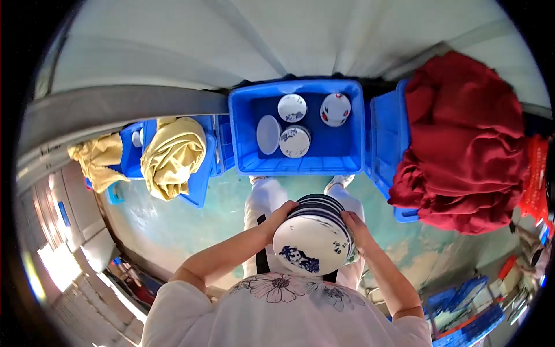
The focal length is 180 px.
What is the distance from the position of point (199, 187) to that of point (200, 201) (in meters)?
0.08

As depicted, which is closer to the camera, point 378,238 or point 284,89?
point 284,89

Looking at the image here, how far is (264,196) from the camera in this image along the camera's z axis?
2.873 feet

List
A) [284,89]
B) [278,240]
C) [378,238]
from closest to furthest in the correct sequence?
1. [278,240]
2. [284,89]
3. [378,238]

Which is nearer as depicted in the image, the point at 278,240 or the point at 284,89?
the point at 278,240

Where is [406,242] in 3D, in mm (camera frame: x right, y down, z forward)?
(943, 505, 1149)

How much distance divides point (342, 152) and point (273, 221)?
2.403 ft

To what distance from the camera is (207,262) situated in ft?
0.96

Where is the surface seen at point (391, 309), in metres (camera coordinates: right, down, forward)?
(0.235, 0.298, 0.275)

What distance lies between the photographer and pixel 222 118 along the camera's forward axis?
81.7 cm

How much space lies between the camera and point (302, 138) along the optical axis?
2.848ft

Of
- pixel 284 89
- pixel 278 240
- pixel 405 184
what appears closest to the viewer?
pixel 278 240

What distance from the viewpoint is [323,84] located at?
2.598ft

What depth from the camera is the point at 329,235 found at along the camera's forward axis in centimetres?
33.5

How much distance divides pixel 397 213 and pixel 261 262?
41.8 cm

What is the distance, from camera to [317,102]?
0.92 m

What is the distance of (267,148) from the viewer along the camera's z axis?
0.99m

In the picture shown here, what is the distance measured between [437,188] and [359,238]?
28.4 cm

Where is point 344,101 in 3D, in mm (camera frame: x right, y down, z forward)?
(295, -425, 869)

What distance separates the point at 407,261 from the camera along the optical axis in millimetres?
1220

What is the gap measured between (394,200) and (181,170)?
907mm

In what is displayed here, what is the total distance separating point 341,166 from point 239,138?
0.53 meters
